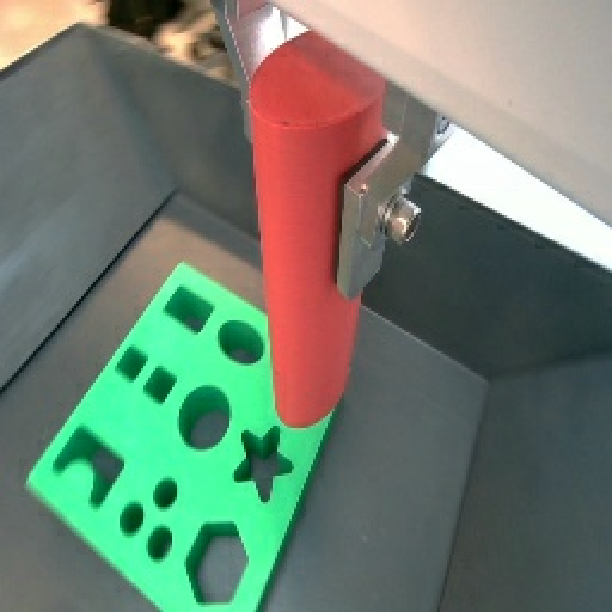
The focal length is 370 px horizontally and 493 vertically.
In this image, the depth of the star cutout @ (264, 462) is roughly 0.40 m.
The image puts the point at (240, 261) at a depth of 0.53 m.
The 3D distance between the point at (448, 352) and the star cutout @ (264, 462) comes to 0.25 m.
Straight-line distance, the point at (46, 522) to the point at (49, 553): 0.02 m.
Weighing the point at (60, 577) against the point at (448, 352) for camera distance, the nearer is the point at (60, 577).
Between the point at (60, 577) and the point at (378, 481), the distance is 0.32 m.
